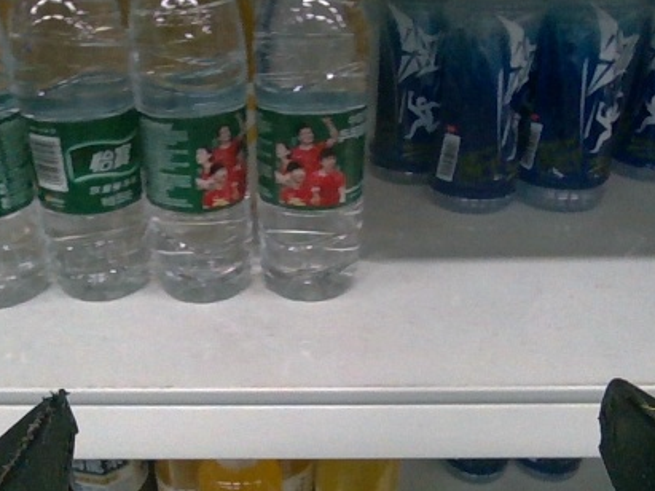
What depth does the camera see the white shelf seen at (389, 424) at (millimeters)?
321 mm
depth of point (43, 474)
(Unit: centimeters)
8.2 cm
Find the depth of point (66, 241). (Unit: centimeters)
36.6 cm
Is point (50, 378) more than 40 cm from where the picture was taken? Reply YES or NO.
NO
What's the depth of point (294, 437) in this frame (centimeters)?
32.1 cm
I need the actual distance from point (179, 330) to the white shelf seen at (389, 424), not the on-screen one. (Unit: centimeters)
12.9 cm
